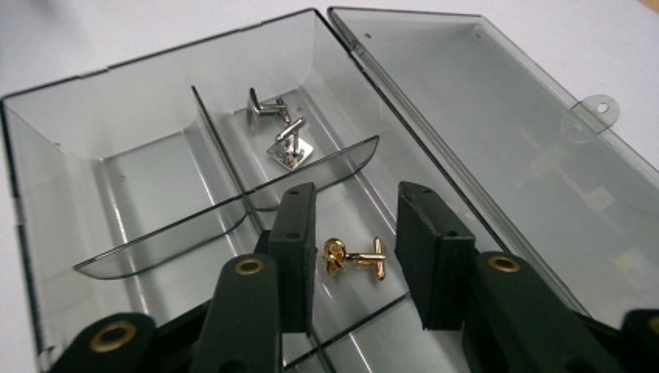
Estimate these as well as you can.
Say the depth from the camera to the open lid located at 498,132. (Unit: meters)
0.179 meters, roughly.
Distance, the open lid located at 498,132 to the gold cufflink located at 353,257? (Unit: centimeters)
I get 10.9 centimeters.
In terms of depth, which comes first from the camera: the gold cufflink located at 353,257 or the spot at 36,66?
The gold cufflink located at 353,257.
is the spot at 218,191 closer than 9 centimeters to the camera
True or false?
False
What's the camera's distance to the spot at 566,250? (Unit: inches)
Maybe 5.9 inches.
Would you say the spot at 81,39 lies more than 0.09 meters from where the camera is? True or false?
True
